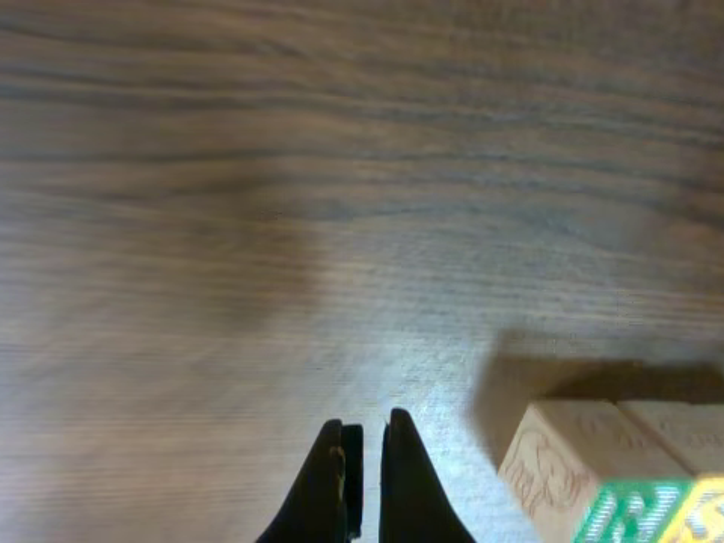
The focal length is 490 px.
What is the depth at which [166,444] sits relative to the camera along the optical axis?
0.381 feet

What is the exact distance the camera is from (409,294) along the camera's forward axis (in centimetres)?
11.5

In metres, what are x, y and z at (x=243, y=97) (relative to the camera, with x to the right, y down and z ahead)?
(-0.022, -0.032, 0.089)

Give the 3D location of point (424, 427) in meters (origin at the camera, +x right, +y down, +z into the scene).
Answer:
(0.017, 0.043, 0.135)

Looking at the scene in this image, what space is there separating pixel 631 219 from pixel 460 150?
5.1cm

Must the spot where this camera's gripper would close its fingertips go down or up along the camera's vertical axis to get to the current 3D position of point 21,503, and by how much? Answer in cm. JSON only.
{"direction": "down", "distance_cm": 2.1}

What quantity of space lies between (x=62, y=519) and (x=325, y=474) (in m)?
0.088

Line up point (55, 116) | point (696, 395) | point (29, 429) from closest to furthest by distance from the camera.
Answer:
point (55, 116)
point (29, 429)
point (696, 395)

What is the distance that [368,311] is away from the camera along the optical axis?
0.115 meters

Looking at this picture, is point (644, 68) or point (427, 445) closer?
point (644, 68)

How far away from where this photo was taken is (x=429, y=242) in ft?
0.364

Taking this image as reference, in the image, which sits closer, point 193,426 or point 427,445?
point 193,426

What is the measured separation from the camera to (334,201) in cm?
10.2

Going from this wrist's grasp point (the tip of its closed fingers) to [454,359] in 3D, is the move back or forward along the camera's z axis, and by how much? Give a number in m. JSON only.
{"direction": "forward", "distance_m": 0.032}

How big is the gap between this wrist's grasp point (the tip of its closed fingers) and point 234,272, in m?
0.042

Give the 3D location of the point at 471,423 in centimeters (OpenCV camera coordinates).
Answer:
(3.1, 4.3, 13.8)

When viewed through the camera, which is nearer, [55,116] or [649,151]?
[55,116]

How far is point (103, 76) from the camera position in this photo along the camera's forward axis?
8.2 centimetres

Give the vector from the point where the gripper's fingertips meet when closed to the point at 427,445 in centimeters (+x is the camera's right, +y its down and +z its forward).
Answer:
(2.1, 1.5, 4.3)

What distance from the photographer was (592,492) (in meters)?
0.115

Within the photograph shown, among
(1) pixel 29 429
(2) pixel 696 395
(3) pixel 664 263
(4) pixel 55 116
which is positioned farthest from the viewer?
(2) pixel 696 395

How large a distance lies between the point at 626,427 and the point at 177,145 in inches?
5.25

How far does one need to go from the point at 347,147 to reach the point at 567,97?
4.9cm

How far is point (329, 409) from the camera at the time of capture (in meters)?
0.124

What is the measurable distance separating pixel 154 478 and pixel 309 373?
0.155 feet

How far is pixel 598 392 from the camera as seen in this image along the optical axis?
14.6 centimetres
